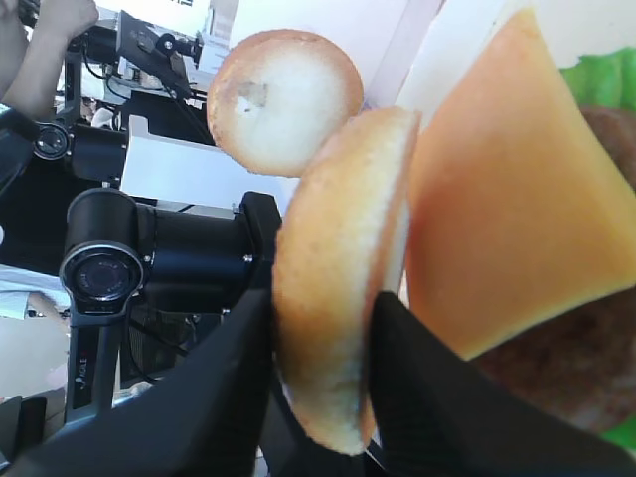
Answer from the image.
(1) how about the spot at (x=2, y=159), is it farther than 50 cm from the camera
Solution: No.
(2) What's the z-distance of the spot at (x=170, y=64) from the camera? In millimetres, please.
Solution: Roughly 1178 mm.
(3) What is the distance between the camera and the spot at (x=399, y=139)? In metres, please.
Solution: Roughly 0.112 m.
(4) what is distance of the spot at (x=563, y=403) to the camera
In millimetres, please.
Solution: Roughly 128 mm.
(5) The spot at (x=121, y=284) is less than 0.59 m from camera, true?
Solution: Yes.
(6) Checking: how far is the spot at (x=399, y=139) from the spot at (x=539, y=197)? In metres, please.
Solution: Roughly 0.046 m.
